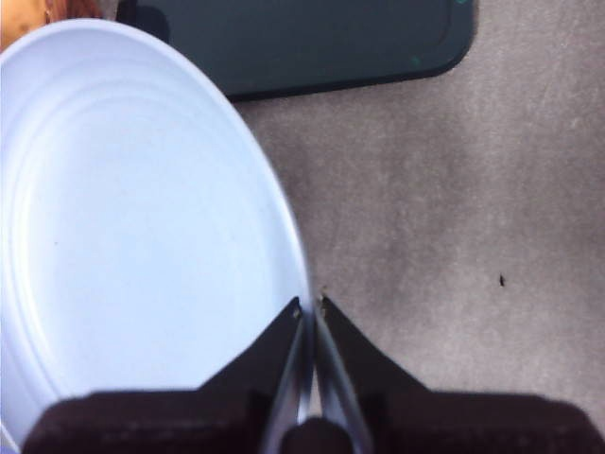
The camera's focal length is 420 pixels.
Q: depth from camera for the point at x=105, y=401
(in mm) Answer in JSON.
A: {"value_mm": 56}
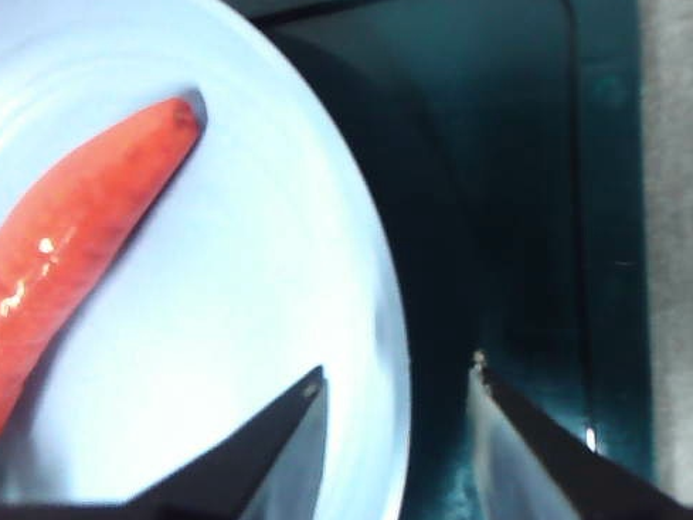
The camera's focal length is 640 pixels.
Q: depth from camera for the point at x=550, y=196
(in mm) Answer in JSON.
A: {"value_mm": 141}
